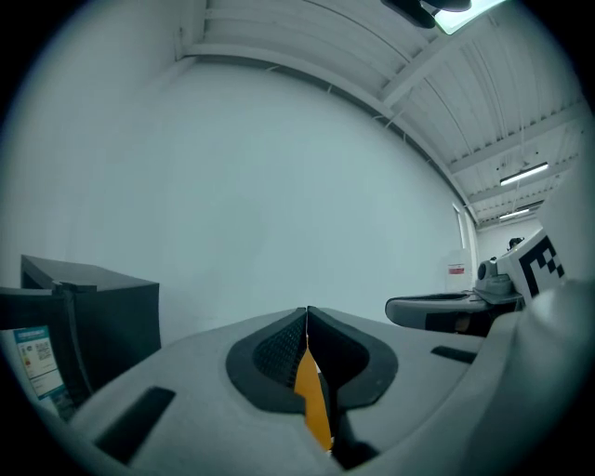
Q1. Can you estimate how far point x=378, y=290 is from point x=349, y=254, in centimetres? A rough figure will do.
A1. ~30 centimetres

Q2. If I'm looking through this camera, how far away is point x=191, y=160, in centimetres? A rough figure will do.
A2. Close to 48 centimetres.

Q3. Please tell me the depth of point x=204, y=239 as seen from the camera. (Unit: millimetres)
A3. Depth: 459 millimetres.

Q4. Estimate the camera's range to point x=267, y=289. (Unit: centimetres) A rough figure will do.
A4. Depth: 51 centimetres.

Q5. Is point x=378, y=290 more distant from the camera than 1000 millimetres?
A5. No.

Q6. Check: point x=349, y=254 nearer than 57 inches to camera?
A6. Yes.

